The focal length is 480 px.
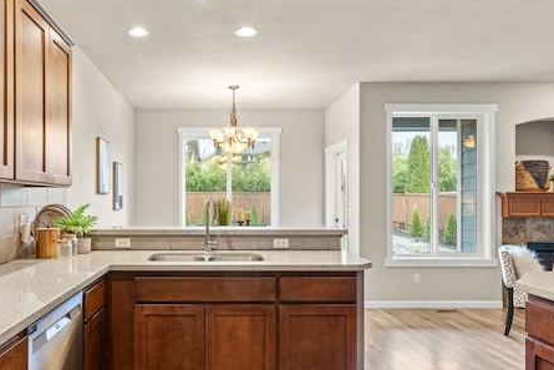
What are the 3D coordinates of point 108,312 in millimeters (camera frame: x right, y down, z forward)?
(-945, 714, 2641)

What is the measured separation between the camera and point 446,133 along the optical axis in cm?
591

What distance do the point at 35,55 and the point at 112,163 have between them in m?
3.33

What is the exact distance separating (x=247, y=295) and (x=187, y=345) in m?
0.44

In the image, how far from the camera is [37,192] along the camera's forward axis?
3189 mm

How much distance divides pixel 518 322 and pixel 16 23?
17.0 ft

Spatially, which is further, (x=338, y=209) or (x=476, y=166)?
(x=338, y=209)

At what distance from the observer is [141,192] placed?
7.21m

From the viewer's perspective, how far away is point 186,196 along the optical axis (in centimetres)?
738

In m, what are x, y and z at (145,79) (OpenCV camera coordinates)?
(-1.49, -1.19, 5.41)

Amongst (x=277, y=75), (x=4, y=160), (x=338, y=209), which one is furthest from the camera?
(x=338, y=209)

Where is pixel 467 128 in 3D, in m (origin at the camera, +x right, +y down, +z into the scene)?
(2.23, -0.65, 5.91)

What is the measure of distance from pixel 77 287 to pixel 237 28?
8.14 ft

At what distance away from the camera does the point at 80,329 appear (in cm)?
215

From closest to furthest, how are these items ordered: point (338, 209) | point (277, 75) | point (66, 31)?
point (66, 31)
point (277, 75)
point (338, 209)

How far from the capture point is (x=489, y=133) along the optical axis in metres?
5.78

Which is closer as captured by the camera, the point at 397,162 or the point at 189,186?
the point at 397,162

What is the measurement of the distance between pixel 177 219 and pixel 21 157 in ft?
16.9

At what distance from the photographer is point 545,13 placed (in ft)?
12.1

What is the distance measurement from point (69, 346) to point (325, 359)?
1413 millimetres

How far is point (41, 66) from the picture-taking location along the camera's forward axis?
7.96 feet

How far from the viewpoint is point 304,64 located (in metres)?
4.92

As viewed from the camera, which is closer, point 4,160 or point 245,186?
point 4,160
